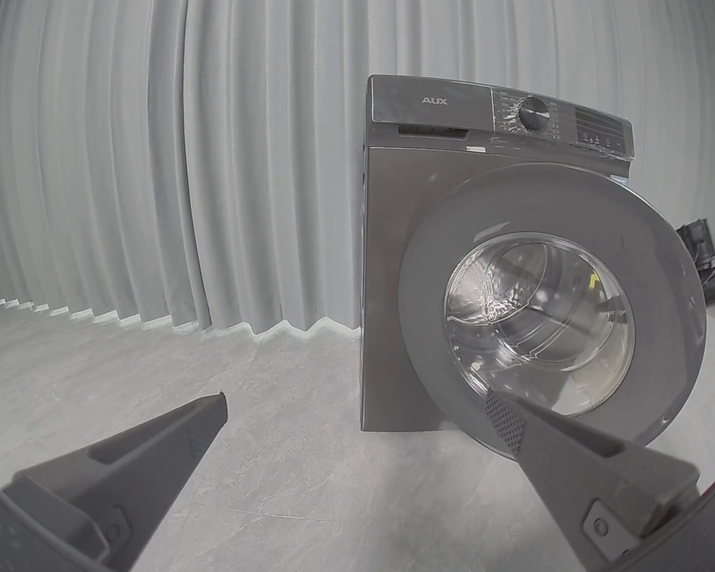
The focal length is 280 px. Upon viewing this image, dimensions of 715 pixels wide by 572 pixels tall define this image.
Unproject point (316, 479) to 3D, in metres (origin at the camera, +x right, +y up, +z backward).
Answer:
(-0.095, -0.470, -0.595)

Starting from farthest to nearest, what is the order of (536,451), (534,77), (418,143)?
(534,77) → (418,143) → (536,451)

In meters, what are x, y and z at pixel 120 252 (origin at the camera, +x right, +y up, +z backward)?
(-1.074, 0.129, -1.005)

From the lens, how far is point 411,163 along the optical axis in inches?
16.96

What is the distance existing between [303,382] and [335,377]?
0.11 metres

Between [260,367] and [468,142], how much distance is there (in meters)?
0.94

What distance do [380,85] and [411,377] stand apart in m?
0.59

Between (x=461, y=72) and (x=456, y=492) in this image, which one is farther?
(x=461, y=72)

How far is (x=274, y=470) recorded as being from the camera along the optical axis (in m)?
0.61

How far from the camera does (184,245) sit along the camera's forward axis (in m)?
0.93

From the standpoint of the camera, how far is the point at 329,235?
1015mm

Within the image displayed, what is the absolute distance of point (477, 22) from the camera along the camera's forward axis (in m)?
0.70

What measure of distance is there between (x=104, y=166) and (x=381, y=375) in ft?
4.31

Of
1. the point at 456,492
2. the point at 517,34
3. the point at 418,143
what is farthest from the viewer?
the point at 517,34

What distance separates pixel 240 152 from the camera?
849mm

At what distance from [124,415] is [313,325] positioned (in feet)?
2.60

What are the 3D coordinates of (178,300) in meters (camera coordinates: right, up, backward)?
(-0.773, -0.078, -1.073)

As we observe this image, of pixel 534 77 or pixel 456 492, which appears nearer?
pixel 456 492

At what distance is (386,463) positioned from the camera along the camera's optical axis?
639 millimetres

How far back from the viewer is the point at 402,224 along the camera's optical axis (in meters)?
0.48

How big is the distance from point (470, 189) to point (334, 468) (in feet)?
2.26

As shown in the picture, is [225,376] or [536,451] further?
[225,376]

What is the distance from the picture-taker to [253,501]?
1.733ft
